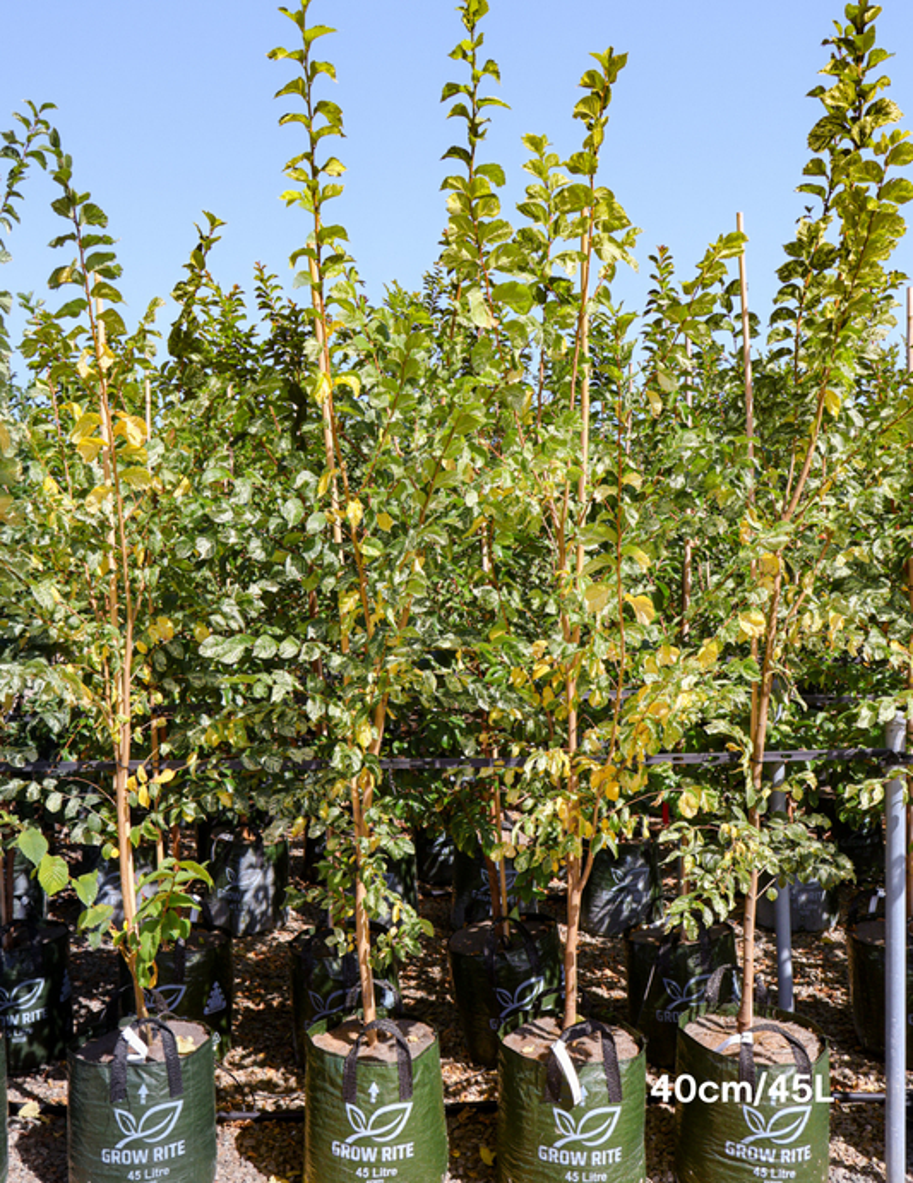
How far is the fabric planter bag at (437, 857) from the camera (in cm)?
535.2
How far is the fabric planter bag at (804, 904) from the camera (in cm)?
466.8
